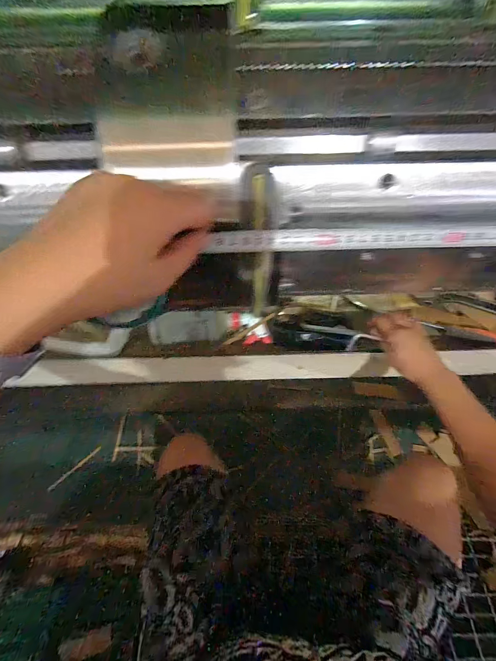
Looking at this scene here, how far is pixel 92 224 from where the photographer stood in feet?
0.491

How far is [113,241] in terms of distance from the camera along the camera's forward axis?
0.152 metres

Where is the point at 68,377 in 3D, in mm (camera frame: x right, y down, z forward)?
(-319, 83, 523)

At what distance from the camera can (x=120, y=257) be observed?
157mm

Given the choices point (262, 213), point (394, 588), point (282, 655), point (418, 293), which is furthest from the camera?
point (418, 293)

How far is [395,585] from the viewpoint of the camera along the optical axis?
1.540ft

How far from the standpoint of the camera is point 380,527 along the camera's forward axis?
52.3 centimetres

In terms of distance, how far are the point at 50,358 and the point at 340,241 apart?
0.491 meters

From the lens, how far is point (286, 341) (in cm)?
59.2

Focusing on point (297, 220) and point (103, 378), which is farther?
point (103, 378)

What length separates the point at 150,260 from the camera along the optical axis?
0.174 m

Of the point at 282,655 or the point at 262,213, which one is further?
the point at 282,655

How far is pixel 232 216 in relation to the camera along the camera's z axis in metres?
0.213

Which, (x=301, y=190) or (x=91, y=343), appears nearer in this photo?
(x=301, y=190)

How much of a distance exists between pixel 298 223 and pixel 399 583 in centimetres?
57.7

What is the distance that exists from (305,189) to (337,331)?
37.8cm

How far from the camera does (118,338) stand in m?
0.544

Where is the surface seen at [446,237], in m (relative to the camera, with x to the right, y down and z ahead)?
(0.153, -0.072, 0.228)

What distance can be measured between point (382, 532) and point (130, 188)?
25.10 inches

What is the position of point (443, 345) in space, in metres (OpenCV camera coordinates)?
(0.399, 0.030, 0.601)

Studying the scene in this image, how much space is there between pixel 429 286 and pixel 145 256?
631 mm

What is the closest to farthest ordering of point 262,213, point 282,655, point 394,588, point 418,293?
point 262,213 → point 282,655 → point 394,588 → point 418,293

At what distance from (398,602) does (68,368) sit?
0.656m
